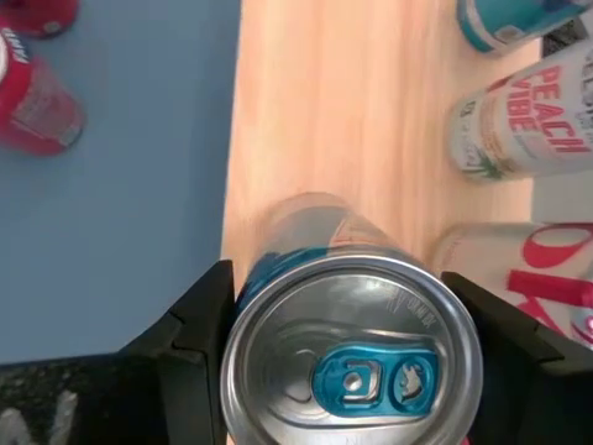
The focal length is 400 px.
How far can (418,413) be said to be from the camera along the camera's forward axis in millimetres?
77

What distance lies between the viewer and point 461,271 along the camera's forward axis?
0.21m

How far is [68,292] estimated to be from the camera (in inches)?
12.76

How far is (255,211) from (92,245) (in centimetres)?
18.6

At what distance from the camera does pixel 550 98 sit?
165 mm

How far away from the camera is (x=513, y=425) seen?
76 millimetres

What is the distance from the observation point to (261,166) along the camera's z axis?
0.709 ft

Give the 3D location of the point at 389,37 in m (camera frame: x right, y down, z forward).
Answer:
(0.055, -0.109, 0.235)

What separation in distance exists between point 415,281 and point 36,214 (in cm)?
33.6

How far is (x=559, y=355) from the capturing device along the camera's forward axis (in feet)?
0.21

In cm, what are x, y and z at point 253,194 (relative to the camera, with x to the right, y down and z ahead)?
(-2.2, -1.5, 21.5)

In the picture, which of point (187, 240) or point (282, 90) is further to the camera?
point (187, 240)

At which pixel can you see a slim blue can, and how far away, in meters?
(344,360), 0.074 meters

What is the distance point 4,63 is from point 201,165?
158mm

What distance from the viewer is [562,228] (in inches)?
6.56

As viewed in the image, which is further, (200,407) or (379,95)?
(379,95)

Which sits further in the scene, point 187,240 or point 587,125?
point 187,240

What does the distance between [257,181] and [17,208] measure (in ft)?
0.73
